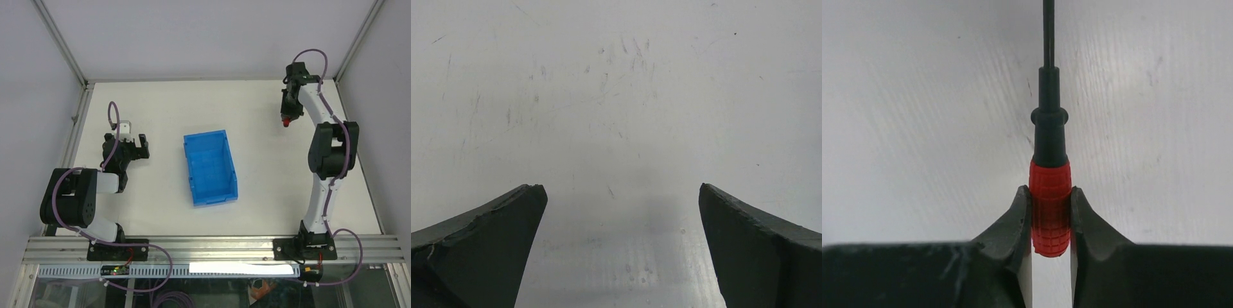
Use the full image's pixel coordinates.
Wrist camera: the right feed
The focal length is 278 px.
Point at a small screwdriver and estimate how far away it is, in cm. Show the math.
Pixel: (1050, 204)
Edges: (1043, 21), (1053, 257)
Size in the image = sqrt((1053 - 1043)^2 + (257 - 21)^2) = 236 px
True size ≈ 11.1 cm
Distance = focal length * true size / size in the image = 278 * 11.1 / 236 = 13.1 cm
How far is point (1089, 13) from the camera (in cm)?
17.6
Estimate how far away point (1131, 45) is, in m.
0.19
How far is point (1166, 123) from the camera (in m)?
0.21
